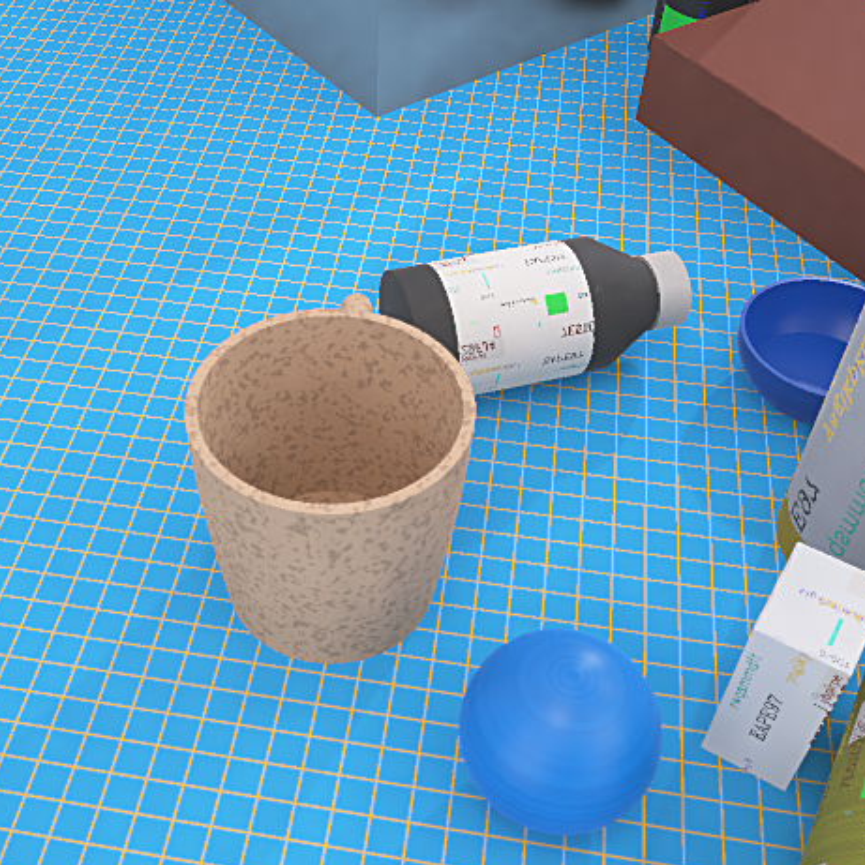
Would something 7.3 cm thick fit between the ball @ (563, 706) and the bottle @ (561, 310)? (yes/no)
yes
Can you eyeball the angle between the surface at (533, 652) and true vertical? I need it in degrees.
61
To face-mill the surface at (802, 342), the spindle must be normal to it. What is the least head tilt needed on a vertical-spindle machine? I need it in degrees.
1
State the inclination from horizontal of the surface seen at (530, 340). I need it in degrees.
68
